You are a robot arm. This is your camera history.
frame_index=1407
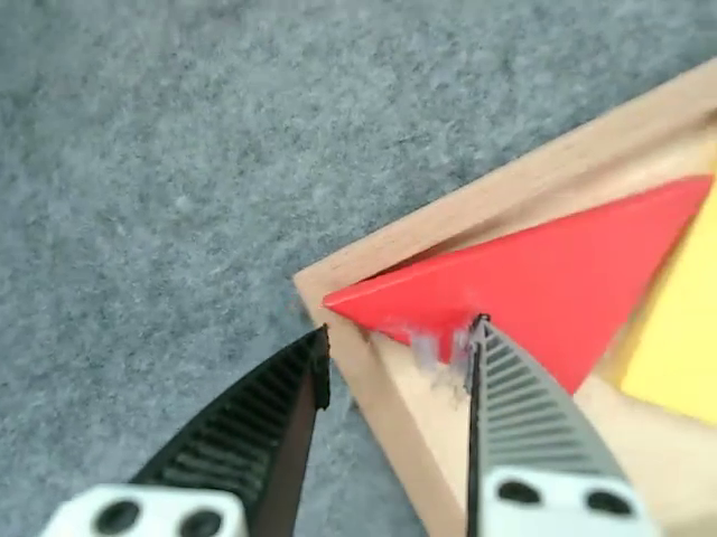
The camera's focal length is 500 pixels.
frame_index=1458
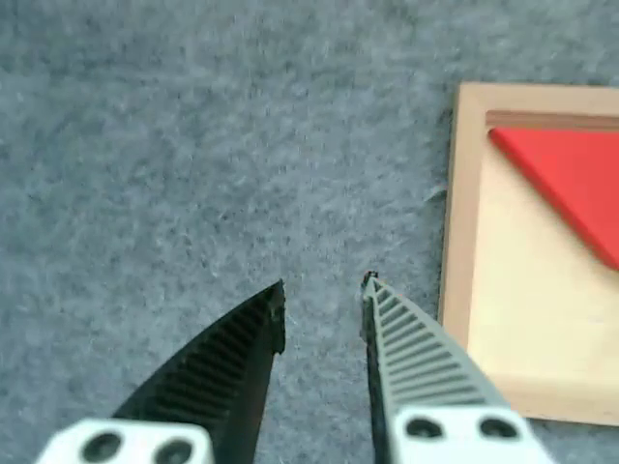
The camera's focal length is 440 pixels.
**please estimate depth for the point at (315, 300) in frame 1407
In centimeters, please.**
13.5

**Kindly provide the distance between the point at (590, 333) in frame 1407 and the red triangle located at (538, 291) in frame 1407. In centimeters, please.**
1.7

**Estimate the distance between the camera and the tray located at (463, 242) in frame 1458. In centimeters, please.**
16.2

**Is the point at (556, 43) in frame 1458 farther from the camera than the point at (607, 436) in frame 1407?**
Yes.

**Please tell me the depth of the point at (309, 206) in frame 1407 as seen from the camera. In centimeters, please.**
13.8

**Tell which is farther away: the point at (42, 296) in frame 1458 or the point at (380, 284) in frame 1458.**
point at (42, 296) in frame 1458

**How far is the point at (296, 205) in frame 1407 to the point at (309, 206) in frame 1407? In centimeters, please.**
0.4

